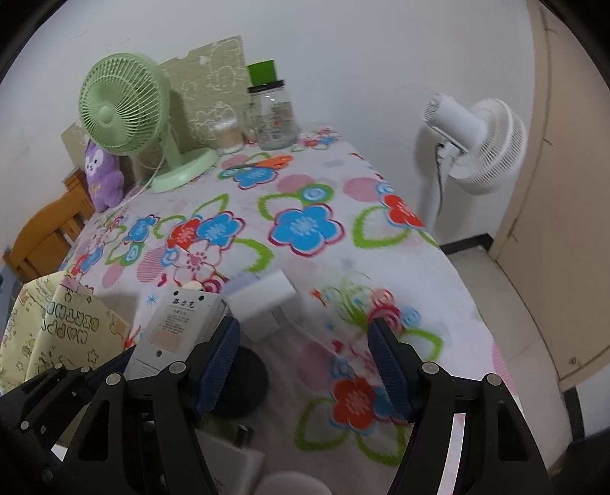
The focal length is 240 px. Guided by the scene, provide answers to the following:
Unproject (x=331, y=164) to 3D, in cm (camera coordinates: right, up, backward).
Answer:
(4.5, 15.4, -35.1)

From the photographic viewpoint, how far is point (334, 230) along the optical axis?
0.243m

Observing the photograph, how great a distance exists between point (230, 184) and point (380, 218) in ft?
0.808

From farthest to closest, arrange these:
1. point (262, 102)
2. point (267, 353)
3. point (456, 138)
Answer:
point (456, 138), point (262, 102), point (267, 353)

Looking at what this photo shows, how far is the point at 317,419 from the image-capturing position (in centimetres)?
12.7

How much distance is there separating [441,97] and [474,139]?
131 millimetres

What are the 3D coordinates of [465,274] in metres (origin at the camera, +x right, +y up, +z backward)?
(0.816, -0.070, -0.974)

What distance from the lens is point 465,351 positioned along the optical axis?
13.5 centimetres

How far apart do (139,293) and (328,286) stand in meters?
0.220

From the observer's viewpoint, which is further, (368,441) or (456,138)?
(456,138)

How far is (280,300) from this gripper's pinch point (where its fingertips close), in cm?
3.2

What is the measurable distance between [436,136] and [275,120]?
0.528 meters

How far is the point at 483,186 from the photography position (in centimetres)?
41.6

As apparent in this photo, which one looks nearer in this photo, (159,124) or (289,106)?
(159,124)

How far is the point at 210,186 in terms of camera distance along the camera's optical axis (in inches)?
14.63

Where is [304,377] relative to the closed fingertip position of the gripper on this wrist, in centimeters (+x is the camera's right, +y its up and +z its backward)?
(0.0, -4.5, -2.0)

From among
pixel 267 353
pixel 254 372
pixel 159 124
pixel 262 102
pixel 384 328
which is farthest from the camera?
pixel 262 102

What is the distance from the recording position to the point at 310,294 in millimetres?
195

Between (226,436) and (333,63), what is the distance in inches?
26.80

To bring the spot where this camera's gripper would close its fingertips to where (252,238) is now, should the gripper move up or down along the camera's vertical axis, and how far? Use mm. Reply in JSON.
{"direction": "up", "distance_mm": 62}

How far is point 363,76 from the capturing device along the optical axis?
444mm

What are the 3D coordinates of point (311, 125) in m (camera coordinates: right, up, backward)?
(0.021, 0.339, -0.518)

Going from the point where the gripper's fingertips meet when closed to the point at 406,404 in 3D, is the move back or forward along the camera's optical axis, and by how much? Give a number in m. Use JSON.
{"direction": "back", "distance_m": 0.071}

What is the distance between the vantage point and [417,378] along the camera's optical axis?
0.064m

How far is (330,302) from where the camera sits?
187 mm

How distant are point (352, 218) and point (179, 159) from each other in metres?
0.415

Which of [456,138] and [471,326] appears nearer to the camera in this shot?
[471,326]
